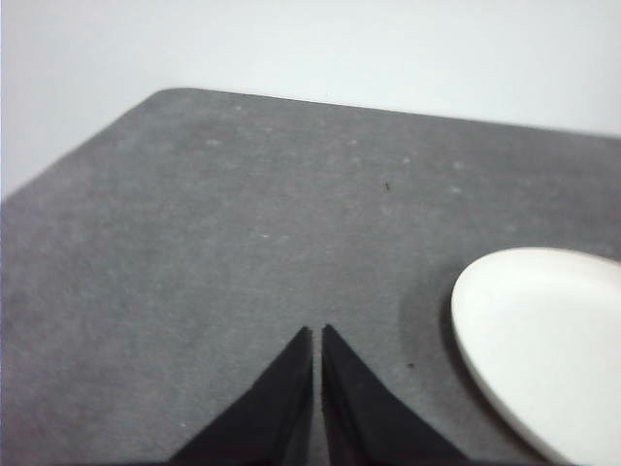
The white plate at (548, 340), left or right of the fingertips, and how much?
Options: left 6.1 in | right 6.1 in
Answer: right 6.1 in
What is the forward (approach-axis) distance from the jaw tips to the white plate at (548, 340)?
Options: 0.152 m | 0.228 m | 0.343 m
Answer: 0.152 m
